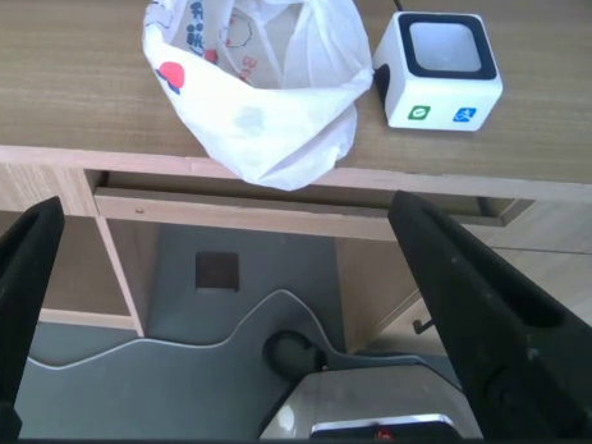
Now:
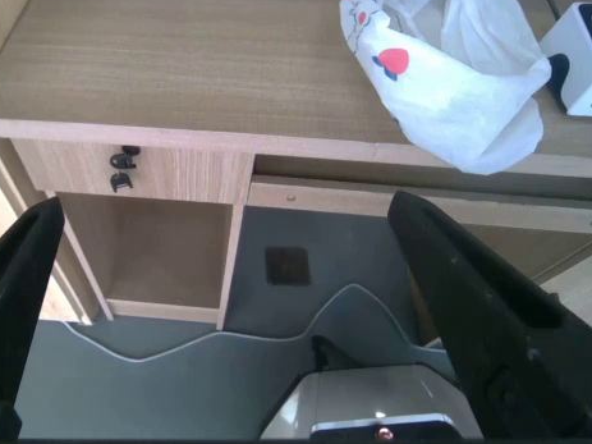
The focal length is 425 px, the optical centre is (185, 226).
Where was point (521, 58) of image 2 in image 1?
[352, 66]
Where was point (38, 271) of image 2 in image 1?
on the gripper
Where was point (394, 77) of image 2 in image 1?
[177, 91]
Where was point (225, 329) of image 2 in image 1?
[147, 336]
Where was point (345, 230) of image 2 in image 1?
[278, 235]
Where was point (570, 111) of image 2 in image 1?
[390, 123]
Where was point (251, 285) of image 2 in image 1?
[177, 291]
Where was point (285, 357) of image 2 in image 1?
[205, 364]
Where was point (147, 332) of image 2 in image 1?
[69, 338]
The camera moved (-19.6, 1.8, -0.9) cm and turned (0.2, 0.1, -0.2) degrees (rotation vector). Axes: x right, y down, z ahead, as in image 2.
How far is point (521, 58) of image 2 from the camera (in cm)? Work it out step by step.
In image 1: (352, 66)
Lens distortion: small
With the camera's turn undone = (352, 66) rotated by (-0.2, -0.1, 0.2) degrees = (351, 68)
Shift in x = 351 - 521 = -170 px
Pixels from centre = 351 - 185 = 166 px
Depth = (focal length · move right - pixels from centre · move ahead) / shift = (425 · (-19.6) - 166 · (-0.9)) / (-170) = (-8330 - (-149.4)) / (-170) = -8180.6 / (-170) = 48.1 cm
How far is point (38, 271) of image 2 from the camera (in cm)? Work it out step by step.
In image 1: it moves with the camera, so can't triangulate
Estimated depth ≈ 11.2 cm
